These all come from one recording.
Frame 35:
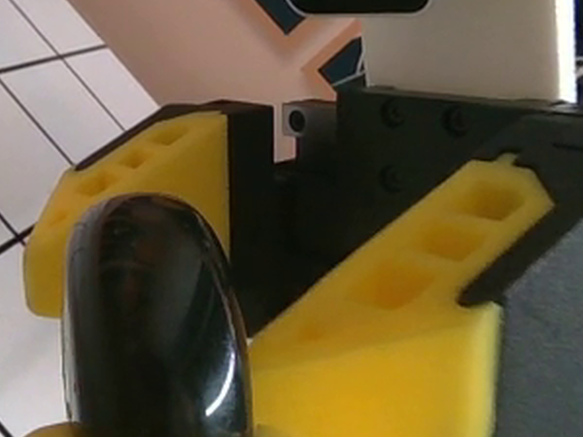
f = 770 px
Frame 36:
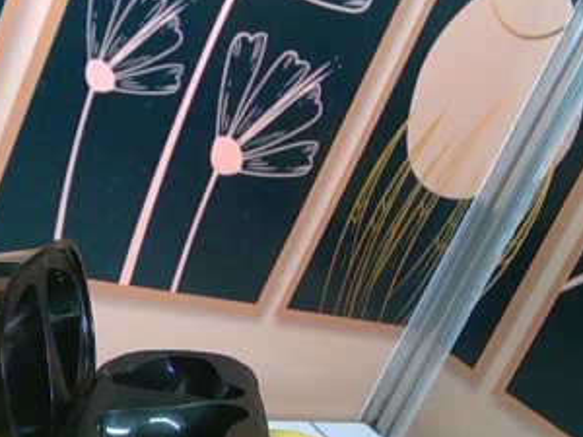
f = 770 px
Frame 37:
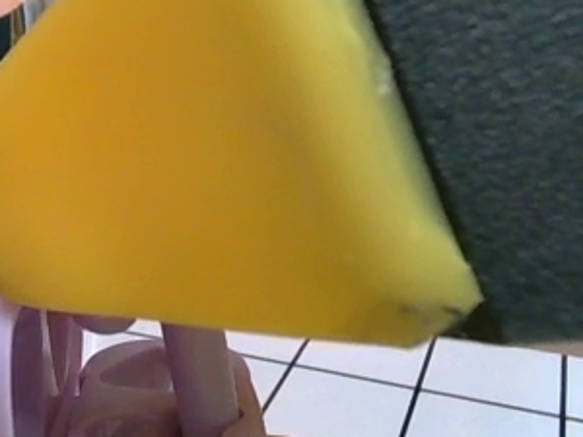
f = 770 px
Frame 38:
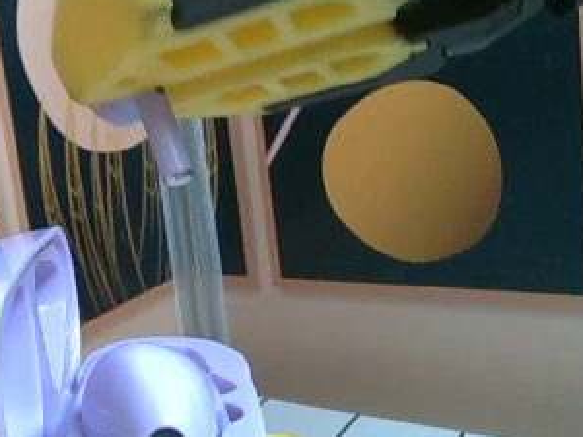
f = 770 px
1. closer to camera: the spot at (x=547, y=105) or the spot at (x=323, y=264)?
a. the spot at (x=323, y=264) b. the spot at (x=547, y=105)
b.
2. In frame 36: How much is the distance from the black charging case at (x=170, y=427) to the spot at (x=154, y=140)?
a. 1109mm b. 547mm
b.
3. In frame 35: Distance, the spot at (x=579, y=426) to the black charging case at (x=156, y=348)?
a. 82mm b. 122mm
a.
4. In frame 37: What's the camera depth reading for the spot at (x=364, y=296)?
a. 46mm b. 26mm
a.
